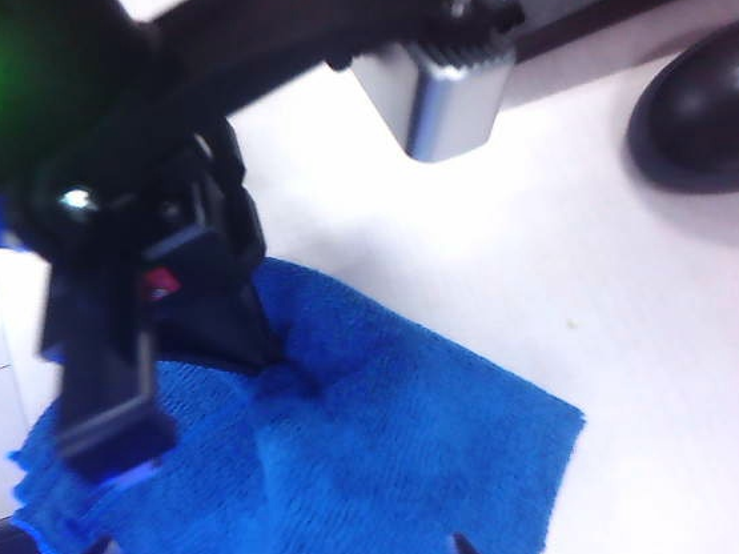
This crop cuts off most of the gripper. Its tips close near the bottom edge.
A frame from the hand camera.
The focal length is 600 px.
Q1. Which way should the end effector shift to line up with the black computer mouse seen at x=705, y=109, left or right?
A1. Right.

Q2. After a 0.11 metres push forward along its pointing axis, is the end effector still shy of the black computer mouse seen at x=705, y=109? Answer yes or no.
A2. Yes.

Q3. Which direction, up or down in its own view, must the hand go to point right at the black computer mouse seen at x=705, y=109?
A3. Up.

